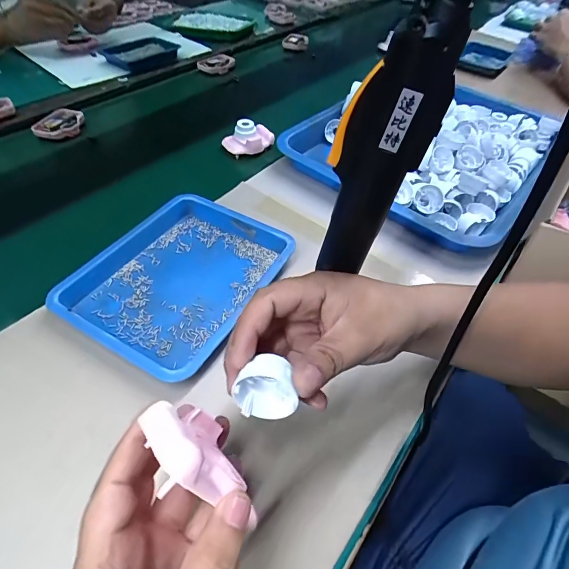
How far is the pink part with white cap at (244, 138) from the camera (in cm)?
60.6
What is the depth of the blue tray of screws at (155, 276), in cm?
39.7
